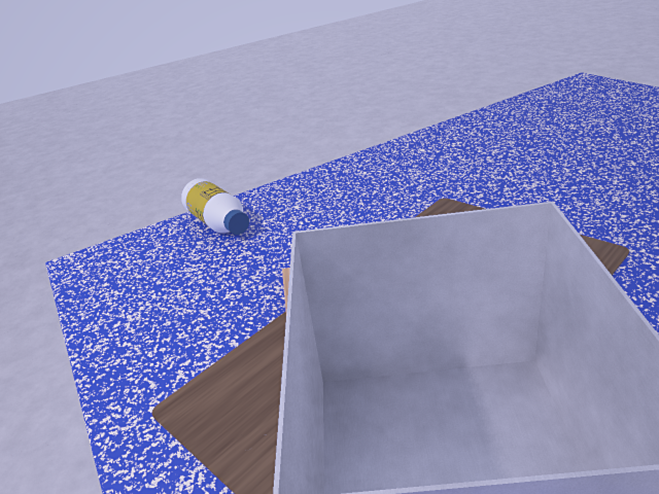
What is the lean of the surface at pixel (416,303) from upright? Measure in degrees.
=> 0°
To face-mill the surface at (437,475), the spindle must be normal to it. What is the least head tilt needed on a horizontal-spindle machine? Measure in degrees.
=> 90°
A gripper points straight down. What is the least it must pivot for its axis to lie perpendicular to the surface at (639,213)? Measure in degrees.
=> 0°
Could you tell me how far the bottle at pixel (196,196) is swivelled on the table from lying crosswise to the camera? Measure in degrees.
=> 53°
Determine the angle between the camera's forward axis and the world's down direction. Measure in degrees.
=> 58°
